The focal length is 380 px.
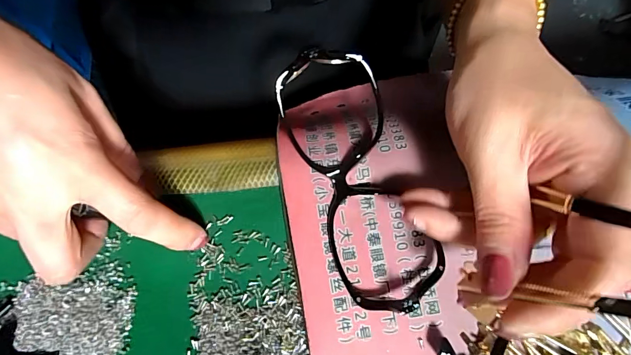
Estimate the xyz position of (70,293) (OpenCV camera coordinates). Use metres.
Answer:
(-0.135, 0.064, 0.211)

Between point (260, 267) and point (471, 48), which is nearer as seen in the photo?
point (471, 48)

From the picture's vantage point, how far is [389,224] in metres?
0.221

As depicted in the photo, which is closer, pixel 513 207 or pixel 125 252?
pixel 513 207

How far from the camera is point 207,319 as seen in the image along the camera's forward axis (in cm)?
21.0

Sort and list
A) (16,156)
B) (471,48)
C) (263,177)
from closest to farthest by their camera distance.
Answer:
(16,156), (471,48), (263,177)

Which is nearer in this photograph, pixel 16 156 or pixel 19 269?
pixel 16 156

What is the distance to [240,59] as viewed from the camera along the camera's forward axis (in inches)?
13.00

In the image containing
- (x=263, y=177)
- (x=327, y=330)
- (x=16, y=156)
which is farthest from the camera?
(x=263, y=177)

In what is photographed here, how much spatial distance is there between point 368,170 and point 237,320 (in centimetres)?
11.2

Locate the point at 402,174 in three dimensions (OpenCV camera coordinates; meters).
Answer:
(0.051, -0.002, 0.223)

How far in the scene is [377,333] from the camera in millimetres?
208

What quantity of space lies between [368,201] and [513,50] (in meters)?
0.105

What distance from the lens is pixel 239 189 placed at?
8.96 inches

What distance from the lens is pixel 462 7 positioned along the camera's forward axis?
218mm

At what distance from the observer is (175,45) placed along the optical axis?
33.5 centimetres

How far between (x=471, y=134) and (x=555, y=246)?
0.198ft

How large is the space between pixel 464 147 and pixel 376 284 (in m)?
0.092

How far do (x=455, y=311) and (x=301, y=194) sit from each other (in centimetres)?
10.8

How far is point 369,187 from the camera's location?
22.3 centimetres

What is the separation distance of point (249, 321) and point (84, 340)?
88 mm

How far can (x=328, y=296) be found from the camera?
0.689 feet

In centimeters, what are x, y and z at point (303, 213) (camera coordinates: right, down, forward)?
(-0.7, 2.1, 21.8)
